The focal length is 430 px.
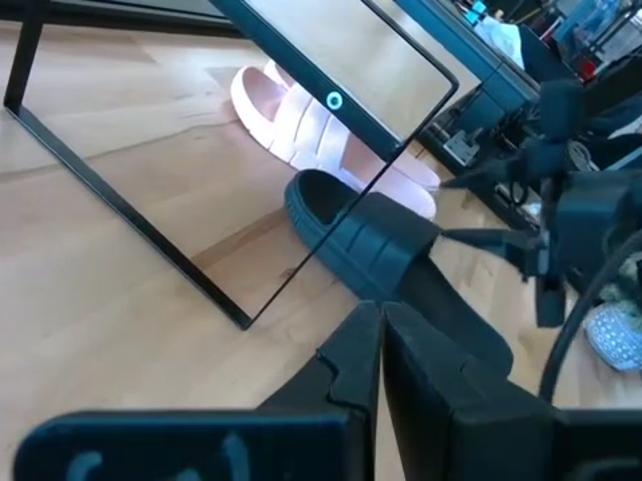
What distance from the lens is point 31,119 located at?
0.288 m

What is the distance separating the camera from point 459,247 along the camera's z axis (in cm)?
49.7

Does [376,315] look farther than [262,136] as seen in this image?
No

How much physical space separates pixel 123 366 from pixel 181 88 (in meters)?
0.288

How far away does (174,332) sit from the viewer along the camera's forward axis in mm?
236

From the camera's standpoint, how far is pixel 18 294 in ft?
0.684

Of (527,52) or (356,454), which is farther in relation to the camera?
(527,52)

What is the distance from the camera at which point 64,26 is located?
1.248ft

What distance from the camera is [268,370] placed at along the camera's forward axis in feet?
0.821

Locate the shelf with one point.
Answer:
(351, 60)

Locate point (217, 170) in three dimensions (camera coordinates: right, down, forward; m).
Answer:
(-0.085, -0.058, 0.360)

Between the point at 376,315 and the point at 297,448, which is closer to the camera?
the point at 297,448

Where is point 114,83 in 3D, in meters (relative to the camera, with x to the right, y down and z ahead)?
(-0.170, -0.129, 0.363)

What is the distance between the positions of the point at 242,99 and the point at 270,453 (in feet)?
1.400

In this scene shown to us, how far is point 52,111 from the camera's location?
0.304 meters

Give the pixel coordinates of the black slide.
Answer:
(369, 241)

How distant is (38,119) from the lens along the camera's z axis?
29.2 centimetres

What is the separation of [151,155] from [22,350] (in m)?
0.178

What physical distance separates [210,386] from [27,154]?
18.2 centimetres
